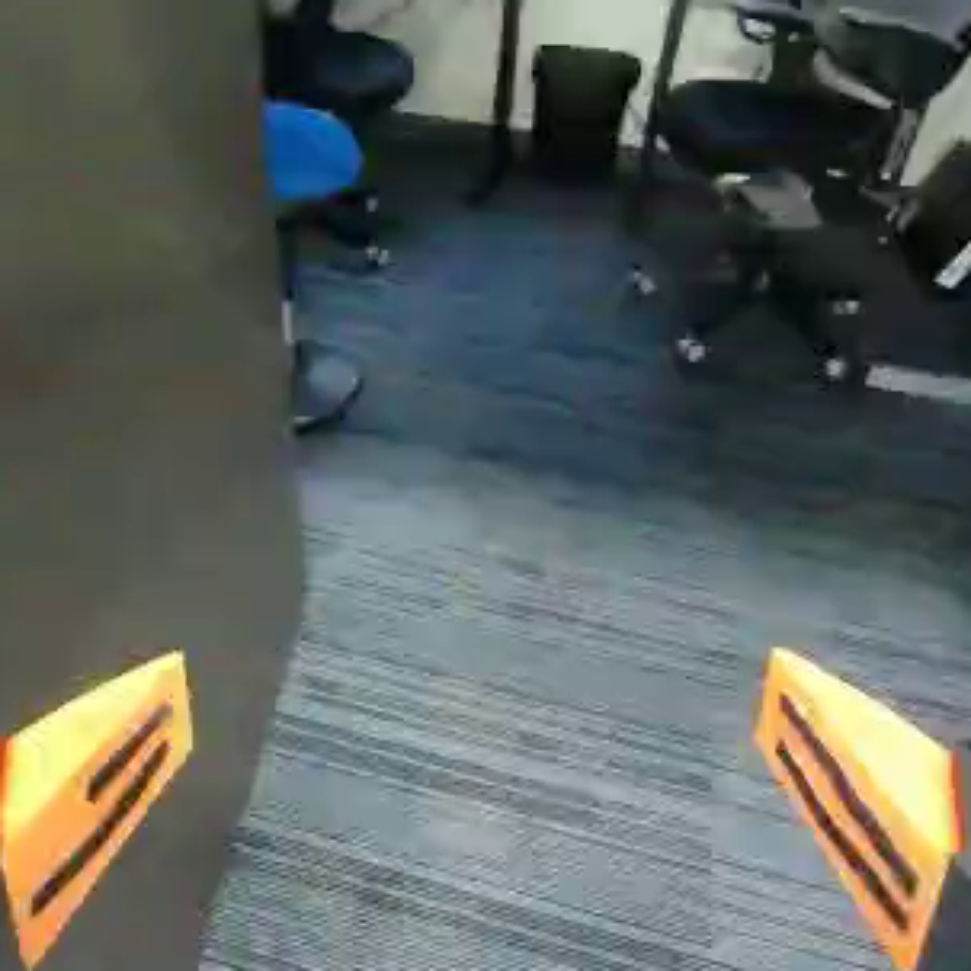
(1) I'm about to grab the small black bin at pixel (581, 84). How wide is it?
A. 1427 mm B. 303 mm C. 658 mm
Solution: B
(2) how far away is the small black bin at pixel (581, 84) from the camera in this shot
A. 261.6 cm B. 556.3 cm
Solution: A
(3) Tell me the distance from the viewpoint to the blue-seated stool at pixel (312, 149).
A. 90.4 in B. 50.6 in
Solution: B
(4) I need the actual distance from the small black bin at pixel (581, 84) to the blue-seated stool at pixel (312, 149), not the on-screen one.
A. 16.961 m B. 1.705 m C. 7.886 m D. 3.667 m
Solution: B
